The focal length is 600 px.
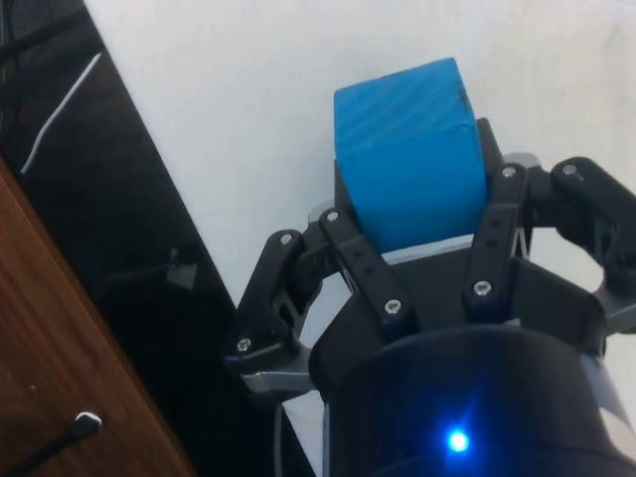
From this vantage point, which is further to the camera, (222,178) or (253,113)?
(222,178)

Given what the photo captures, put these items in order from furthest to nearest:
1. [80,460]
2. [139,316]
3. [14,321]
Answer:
1. [139,316]
2. [80,460]
3. [14,321]

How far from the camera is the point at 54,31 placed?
1288 millimetres

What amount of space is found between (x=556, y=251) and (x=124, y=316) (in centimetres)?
156.6

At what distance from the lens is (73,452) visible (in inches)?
32.04

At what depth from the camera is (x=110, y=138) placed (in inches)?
56.83

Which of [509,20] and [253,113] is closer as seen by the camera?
[509,20]

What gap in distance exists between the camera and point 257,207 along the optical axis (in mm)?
447

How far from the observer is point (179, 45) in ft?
1.27

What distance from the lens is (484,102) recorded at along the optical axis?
13.90 inches

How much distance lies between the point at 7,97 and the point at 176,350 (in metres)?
0.82

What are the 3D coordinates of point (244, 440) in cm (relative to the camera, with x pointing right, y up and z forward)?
(-19.9, -50.7, 160.7)

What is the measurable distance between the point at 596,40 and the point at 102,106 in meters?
1.27

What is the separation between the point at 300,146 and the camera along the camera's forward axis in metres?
0.41

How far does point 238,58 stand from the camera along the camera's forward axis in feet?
1.25

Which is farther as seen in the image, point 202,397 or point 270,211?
point 202,397

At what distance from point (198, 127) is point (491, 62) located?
19.9 cm

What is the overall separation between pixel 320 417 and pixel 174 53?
13.91 inches

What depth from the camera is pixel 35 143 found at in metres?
1.50

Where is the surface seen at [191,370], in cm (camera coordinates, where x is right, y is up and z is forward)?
(-38.9, -36.5, 183.0)

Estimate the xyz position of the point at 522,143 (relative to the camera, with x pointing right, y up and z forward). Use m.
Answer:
(0.120, 0.063, 0.361)

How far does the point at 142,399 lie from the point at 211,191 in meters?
0.36

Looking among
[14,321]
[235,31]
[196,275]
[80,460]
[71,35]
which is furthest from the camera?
[196,275]
